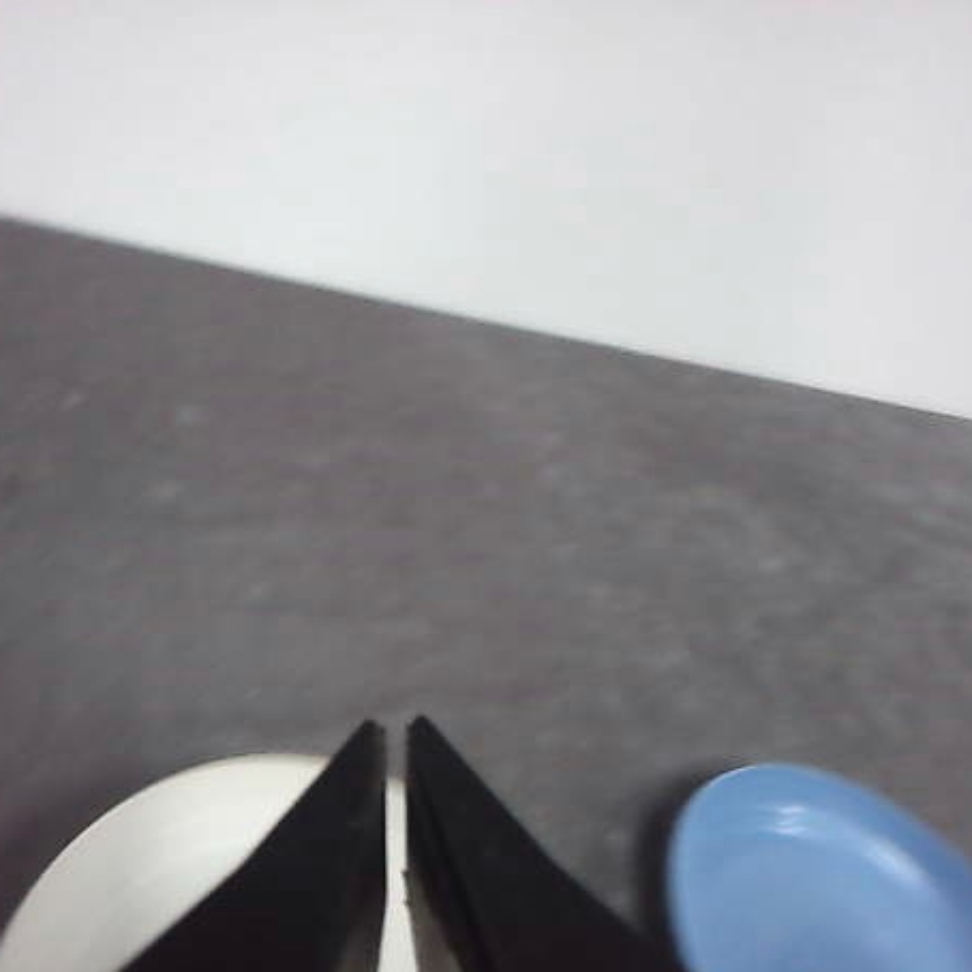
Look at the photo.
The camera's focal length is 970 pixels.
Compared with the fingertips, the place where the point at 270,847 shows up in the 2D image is lower.
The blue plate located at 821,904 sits 16 in from the gripper's fingertips.
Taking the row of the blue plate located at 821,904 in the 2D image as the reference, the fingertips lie above it.
